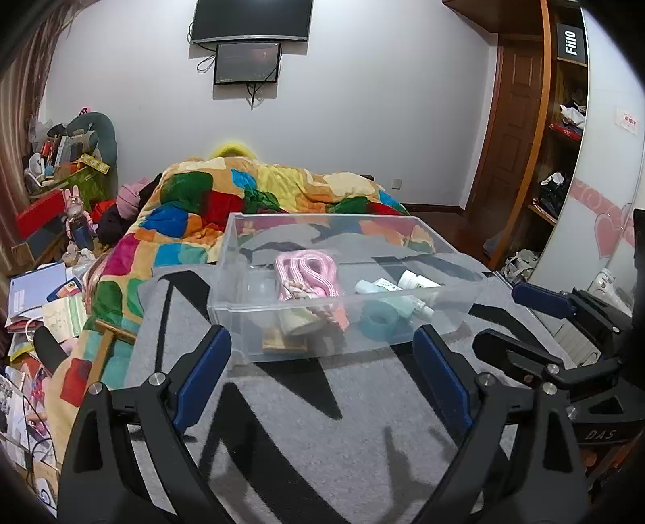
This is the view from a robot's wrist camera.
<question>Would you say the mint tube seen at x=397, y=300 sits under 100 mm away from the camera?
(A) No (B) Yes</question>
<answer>(A)</answer>
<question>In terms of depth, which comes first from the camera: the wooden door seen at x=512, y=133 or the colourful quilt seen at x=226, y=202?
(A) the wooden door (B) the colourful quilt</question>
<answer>(B)</answer>
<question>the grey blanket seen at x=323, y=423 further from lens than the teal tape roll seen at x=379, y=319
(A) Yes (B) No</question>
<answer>(B)</answer>
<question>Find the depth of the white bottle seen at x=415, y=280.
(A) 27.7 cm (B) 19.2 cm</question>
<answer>(A)</answer>
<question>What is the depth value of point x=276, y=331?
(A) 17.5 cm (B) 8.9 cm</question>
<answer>(A)</answer>
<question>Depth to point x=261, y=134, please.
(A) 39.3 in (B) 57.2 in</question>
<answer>(B)</answer>
